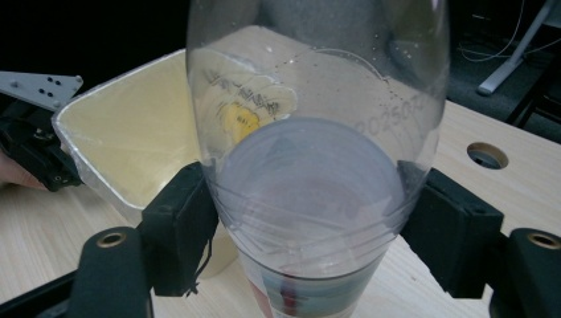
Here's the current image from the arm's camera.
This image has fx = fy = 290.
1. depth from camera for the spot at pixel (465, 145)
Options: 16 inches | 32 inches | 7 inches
16 inches
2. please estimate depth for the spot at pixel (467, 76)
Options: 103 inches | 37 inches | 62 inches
62 inches
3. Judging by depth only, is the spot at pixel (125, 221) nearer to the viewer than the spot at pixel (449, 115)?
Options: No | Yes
Yes
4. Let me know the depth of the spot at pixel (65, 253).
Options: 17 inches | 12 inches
12 inches
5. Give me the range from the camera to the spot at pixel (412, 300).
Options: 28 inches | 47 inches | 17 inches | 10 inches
10 inches
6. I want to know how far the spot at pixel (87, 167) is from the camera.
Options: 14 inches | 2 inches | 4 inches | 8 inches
8 inches
